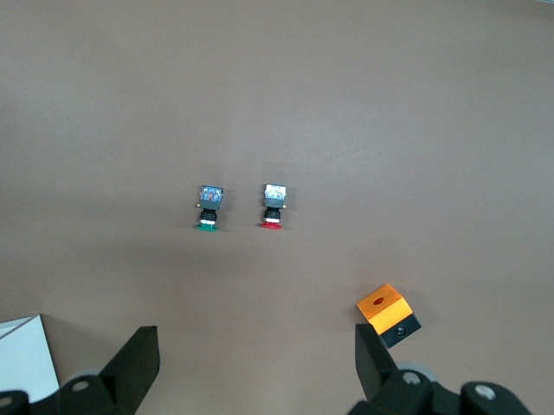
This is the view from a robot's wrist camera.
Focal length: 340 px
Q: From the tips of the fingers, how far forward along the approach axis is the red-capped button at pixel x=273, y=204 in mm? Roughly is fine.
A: 424
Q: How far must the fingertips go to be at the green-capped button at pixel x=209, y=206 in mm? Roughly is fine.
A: 434
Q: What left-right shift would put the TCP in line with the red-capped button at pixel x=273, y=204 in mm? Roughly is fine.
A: right 6
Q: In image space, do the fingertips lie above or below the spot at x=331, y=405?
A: above
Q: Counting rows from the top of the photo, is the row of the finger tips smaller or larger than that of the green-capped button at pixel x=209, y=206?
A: larger
